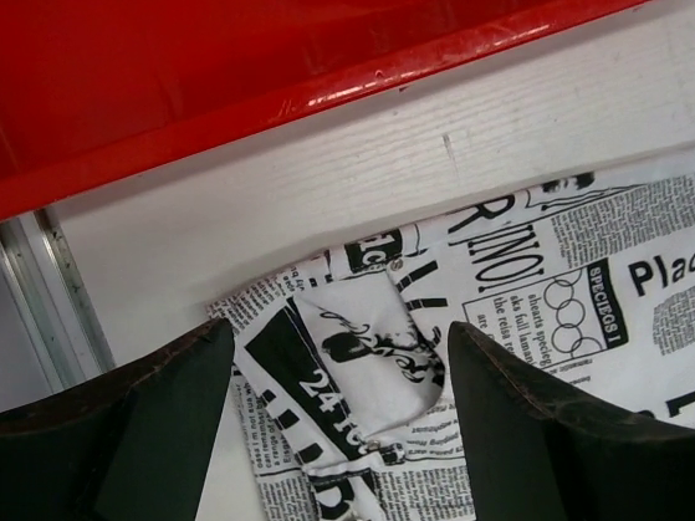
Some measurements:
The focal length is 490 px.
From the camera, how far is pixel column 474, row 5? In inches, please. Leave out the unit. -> 10.7
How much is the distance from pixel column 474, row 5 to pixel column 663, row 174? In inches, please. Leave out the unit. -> 6.2
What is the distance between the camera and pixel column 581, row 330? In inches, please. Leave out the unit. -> 12.0
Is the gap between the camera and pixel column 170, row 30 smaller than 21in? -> Yes.
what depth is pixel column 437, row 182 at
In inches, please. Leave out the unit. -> 11.2
